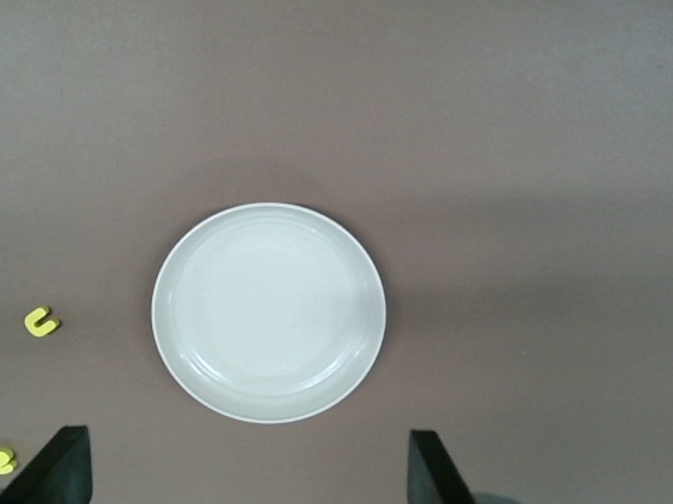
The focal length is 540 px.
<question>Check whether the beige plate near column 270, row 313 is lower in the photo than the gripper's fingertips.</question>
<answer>no</answer>
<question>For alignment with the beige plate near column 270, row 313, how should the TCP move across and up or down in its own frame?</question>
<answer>left by 4mm and down by 37mm</answer>
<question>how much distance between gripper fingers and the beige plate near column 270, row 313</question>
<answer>approx 315mm</answer>
